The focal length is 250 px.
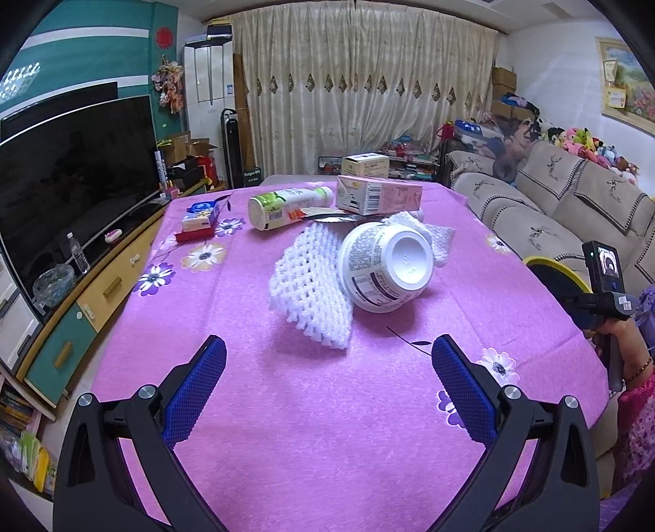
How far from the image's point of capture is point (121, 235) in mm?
1117

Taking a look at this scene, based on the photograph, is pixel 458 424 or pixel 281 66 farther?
pixel 281 66

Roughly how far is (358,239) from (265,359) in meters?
0.135

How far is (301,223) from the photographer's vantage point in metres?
0.402

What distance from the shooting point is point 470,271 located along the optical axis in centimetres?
30.4

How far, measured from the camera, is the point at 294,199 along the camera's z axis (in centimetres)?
37.1

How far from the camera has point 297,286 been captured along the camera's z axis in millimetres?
205

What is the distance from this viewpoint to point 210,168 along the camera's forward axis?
2048 mm

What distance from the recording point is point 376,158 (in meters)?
0.315

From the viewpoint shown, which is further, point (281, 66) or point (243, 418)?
point (281, 66)

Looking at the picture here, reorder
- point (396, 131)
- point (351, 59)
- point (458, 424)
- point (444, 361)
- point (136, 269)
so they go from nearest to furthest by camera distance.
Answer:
point (444, 361)
point (458, 424)
point (136, 269)
point (351, 59)
point (396, 131)

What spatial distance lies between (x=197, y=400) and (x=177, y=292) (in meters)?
0.236

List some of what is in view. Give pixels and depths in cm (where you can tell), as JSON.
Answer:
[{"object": "white foam net", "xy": [307, 294]}, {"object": "pink carton", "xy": [378, 194], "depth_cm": 26.6}, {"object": "tipped white tub", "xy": [385, 270], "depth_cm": 19.8}, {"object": "green-and-white bottle", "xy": [286, 204], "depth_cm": 36.4}, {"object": "small blue-and-white box", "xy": [200, 215], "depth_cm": 37.9}]

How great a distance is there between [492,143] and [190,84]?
9.445 ft

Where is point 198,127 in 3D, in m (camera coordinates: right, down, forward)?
(-1.239, -1.385, 1.950)

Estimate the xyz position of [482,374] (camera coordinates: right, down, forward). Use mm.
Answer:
(58, 39, 74)

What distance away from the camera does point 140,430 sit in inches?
1.75

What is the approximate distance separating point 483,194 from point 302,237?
1.720 metres
